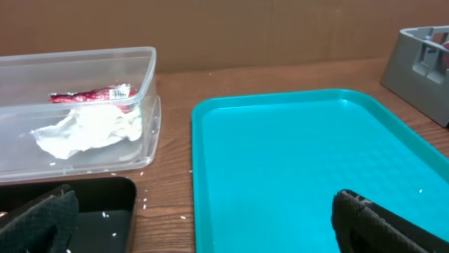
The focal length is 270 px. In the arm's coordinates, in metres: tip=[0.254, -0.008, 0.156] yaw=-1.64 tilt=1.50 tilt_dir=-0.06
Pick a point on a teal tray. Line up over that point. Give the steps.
Teal tray: at (290, 147)
Going straight down, the gripper lands: below the image
Gap right in the image ≈ 0.111 m
Gap up in the image ≈ 0.225 m
Image right, in the arm's axes = (cos(yaw), sin(yaw)) = (cos(-1.64), sin(-1.64)) = (-0.069, -0.998)
Image up, in the arm's axes = (-sin(yaw), cos(yaw)) = (0.998, -0.069)
Move = gap right · image right + gap up · image up = 0.111 · (-0.069, -0.998) + 0.225 · (0.998, -0.069) = (0.217, -0.126) m
Target = tip + move = (0.254, -0.008) + (0.217, -0.126) = (0.471, -0.134) m
Distance to move = √(0.217² + (-0.126)²) = 0.251 m
Lined up to begin with (within 0.02 m)? 0.251 ≥ 0.02, so no
